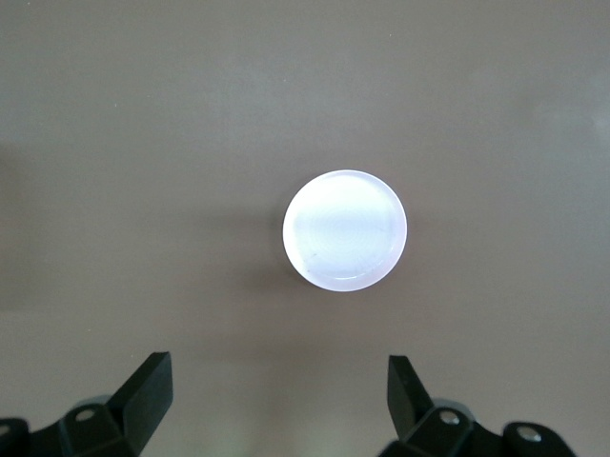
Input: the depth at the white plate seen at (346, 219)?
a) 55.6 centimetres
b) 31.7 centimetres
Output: a) 55.6 centimetres
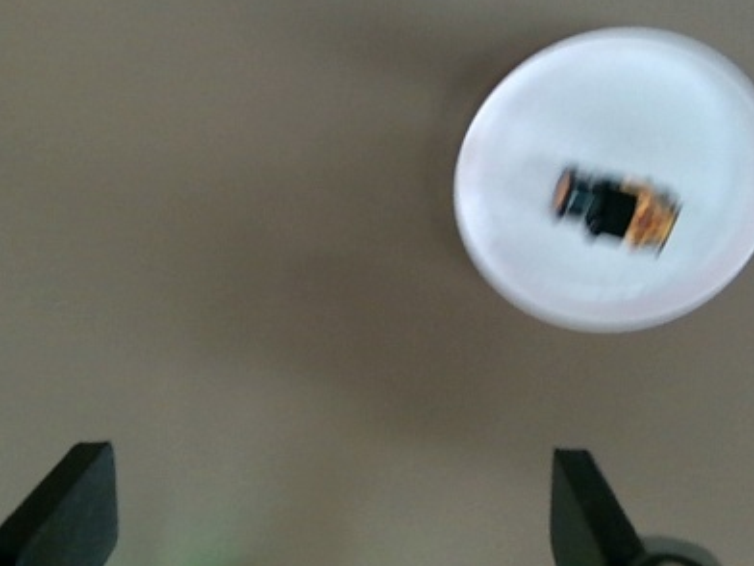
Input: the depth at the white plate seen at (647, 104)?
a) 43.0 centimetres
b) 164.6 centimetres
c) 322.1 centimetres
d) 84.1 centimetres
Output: a) 43.0 centimetres
